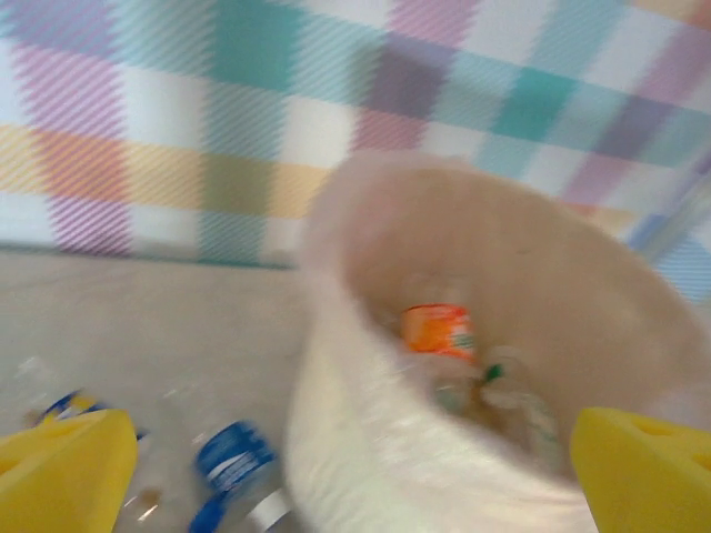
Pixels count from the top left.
Need depth of the blurred bin at x=367, y=444 from the camera. (in centimetres) Reply in plain English. The camera is 20.0 cm from the blurred bin at x=367, y=444.
Compare the spot at x=98, y=202 with the spot at x=22, y=351: which one is closer to the camera? Reply in plain English. The spot at x=22, y=351, by the look of it.
Relative to the camera, is the spot at x=584, y=480 farther off than the spot at x=630, y=64? Write 1 for yes and 0 for no. 0
what is distance between the blurred bin at x=367, y=444 and the spot at x=584, y=480
(in centimetres) Reply in plain English. approx 12.4 cm
Is the separation between the spot at x=268, y=250 and the camera under 100 cm? Write 1 for yes and 0 for no. 1
Estimate the true distance between the spot at x=98, y=202 and the spot at x=630, y=64. (in centimetres) Reply in plain English. ~68.3 cm
